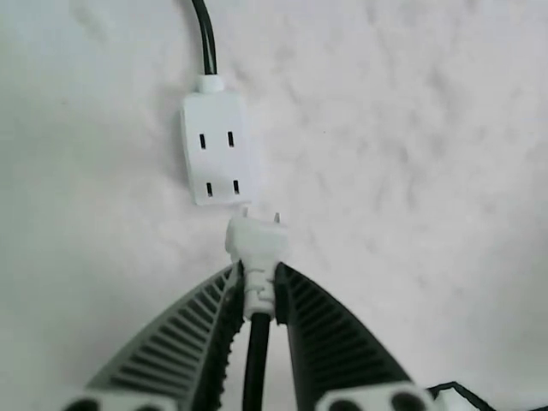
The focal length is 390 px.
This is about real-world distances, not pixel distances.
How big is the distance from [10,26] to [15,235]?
105mm

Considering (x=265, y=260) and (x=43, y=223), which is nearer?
(x=265, y=260)

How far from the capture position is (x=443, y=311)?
230 mm

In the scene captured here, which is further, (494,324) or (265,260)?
(494,324)

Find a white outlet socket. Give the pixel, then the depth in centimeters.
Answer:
(214, 153), 18.6 centimeters

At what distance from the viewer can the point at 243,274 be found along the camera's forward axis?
0.13 metres

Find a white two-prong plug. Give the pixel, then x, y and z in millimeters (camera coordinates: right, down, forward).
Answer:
[255,240], at (-6, 12, 133)

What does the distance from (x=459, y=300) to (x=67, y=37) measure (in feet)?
0.79

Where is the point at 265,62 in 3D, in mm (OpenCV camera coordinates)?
(-4, -63, 169)

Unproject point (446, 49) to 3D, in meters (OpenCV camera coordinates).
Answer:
(0.074, -0.068, 0.167)

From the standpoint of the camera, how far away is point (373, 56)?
168 mm

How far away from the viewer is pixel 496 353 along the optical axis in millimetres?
245

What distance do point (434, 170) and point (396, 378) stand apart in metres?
0.13

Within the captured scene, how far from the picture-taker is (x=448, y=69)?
17.1 centimetres

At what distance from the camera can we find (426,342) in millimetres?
241

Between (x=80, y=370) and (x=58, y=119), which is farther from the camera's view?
(x=80, y=370)

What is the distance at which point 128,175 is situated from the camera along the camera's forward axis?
0.628ft

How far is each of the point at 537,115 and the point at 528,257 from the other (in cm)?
8.0

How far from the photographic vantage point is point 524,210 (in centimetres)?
20.2
